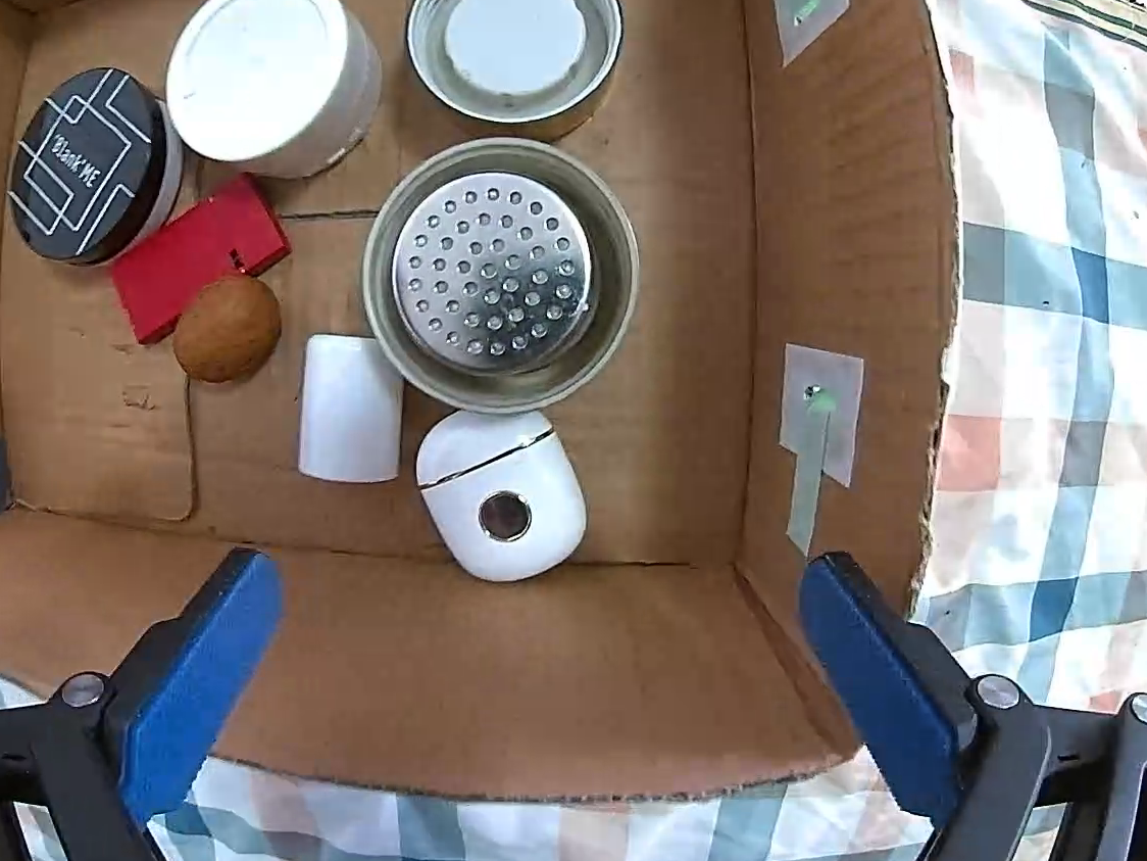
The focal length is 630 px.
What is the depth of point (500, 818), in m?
0.220
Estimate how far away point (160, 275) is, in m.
0.196
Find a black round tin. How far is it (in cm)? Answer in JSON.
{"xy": [87, 163], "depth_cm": 17.3}
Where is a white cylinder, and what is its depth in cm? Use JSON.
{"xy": [350, 409], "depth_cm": 18.7}
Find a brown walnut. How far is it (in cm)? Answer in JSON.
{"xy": [228, 327], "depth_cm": 19.2}
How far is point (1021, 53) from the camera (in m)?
0.181
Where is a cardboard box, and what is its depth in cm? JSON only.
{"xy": [840, 253], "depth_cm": 13.8}
